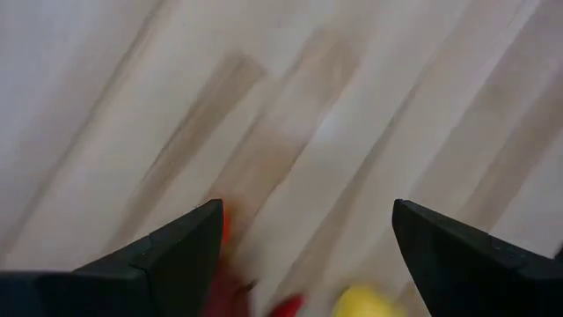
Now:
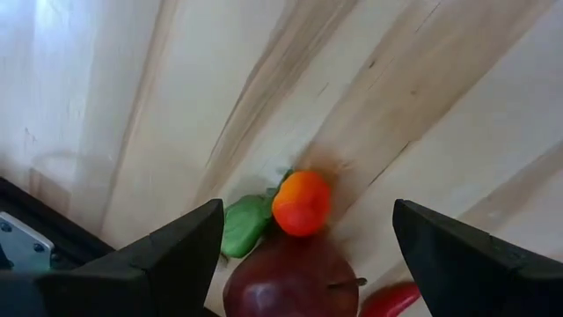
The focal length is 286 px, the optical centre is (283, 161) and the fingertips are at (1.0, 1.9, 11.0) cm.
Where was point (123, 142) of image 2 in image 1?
[44, 185]
